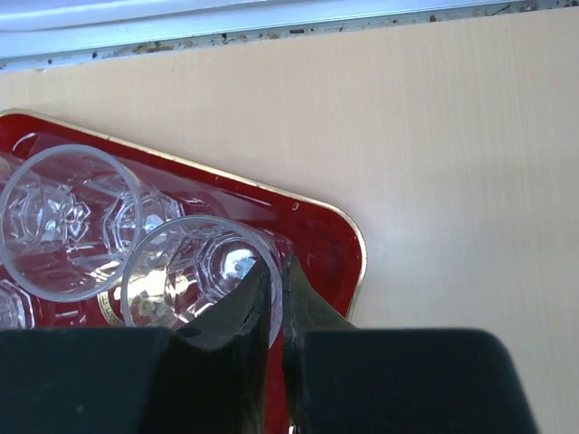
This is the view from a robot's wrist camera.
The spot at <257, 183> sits 193 millimeters from the camera.
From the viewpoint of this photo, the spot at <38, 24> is 241 millimeters away.
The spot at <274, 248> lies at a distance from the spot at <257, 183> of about 37 millimeters.
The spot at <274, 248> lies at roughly 199 millimeters from the camera.
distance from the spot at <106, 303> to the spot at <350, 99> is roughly 188 millimeters
